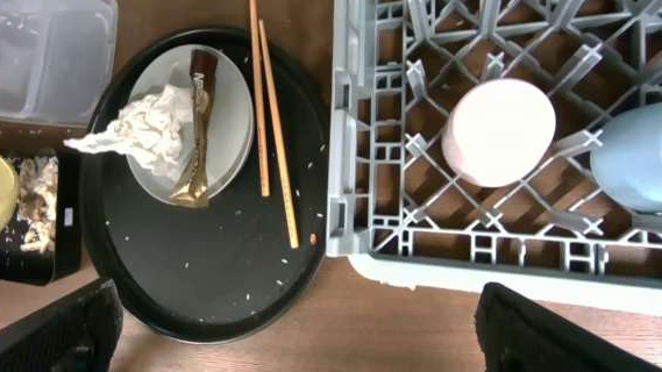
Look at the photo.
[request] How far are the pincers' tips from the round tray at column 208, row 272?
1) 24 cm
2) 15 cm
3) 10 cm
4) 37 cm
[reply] 4) 37 cm
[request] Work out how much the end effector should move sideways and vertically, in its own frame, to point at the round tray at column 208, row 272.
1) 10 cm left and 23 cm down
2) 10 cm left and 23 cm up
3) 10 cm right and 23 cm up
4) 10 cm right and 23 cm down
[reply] 1) 10 cm left and 23 cm down
